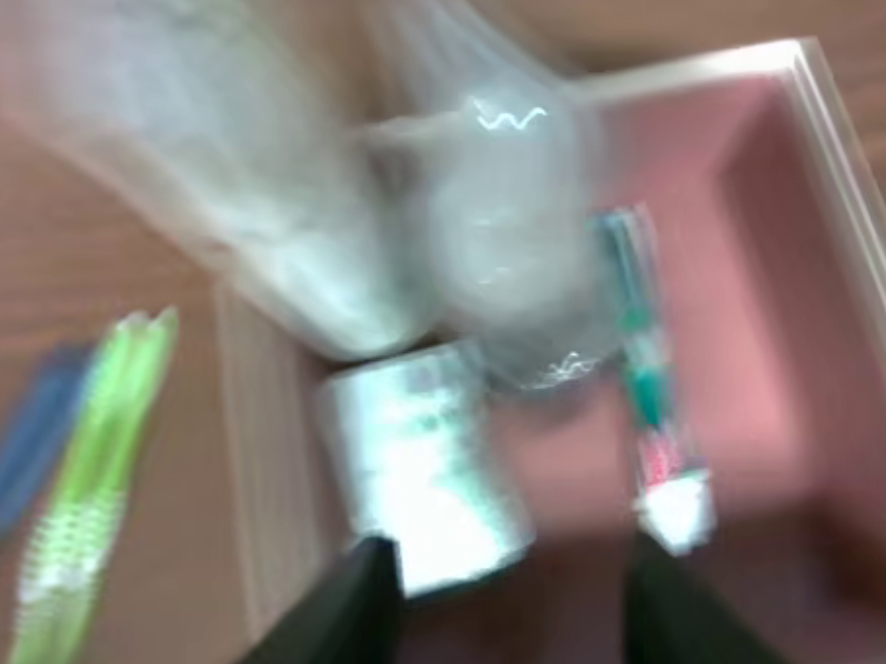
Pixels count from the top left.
(1) Camera-to-razor at pixel x=0, y=473 range, in inches? Reply in plain English.
Solution: It's about 11.2 in away.
(2) How far are the gripper fingertips from the toothbrush at pixel x=88, y=504, in inches? Reply in plain English.
Solution: My estimate: 10.3 in.
(3) What's the remaining forward stroke to the white tube at pixel x=422, y=465, in inches? Reply in plain English.
Solution: 4.8 in in the pointing direction.
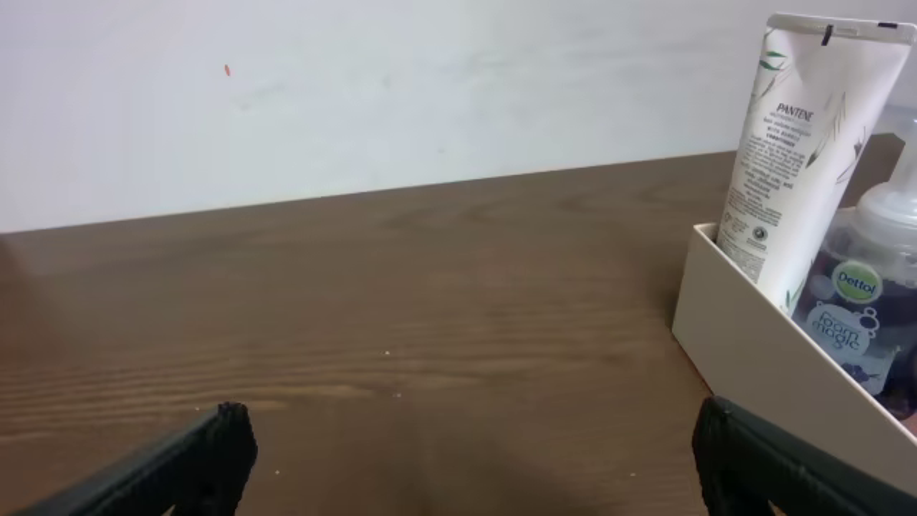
(4) Camera-to-Pantene tube at pixel x=795, y=131 range, in inches? Reply in plain English.
Solution: It's about 8.5 in away.
(5) How far are the gripper fingertips from the Dettol bottle at pixel x=867, y=288, in inches? Reply in plain English.
Solution: My estimate: 10.2 in.
